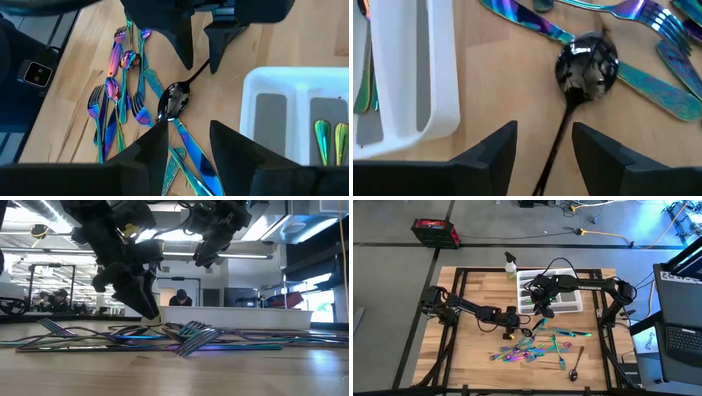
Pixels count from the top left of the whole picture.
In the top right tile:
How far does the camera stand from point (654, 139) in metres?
0.12

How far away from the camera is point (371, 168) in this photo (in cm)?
3.5

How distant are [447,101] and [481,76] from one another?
0.158 ft

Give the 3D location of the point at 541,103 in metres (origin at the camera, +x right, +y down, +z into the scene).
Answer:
(0.010, 0.003, 0.142)

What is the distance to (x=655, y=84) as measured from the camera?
130 millimetres

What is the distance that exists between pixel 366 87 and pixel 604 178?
21.3 cm

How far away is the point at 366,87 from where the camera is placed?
0.547 feet

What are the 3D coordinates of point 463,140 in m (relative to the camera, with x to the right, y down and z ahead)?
(-0.054, 0.033, 0.145)

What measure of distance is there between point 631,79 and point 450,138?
0.501 feet

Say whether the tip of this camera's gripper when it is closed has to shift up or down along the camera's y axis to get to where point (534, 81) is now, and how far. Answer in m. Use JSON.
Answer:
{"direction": "up", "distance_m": 0.034}

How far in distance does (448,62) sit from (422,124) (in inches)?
2.43

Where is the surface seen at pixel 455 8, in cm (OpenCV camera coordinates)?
(-7.7, -9.5, 18.2)

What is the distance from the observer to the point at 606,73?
0.12 m

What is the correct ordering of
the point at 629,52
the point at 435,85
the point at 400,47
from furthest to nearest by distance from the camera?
the point at 400,47
the point at 629,52
the point at 435,85

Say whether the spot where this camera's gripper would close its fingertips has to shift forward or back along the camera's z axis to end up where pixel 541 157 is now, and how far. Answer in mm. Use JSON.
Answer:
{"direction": "forward", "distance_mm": 22}

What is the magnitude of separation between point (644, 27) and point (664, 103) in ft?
0.21

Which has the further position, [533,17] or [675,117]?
[533,17]

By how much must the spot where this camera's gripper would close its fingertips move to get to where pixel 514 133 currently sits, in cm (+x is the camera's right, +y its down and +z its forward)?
(-1.8, -0.1, -1.8)

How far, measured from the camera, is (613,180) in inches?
2.50

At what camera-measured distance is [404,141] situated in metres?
0.14

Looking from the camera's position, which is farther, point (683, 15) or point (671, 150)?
point (683, 15)

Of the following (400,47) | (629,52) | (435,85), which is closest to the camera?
(435,85)

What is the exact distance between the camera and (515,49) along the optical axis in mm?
158

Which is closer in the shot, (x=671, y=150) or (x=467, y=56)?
(x=671, y=150)

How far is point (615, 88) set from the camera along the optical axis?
13.6cm

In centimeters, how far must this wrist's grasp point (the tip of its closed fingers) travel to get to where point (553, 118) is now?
3.0

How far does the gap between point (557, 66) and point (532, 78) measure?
2.5 centimetres
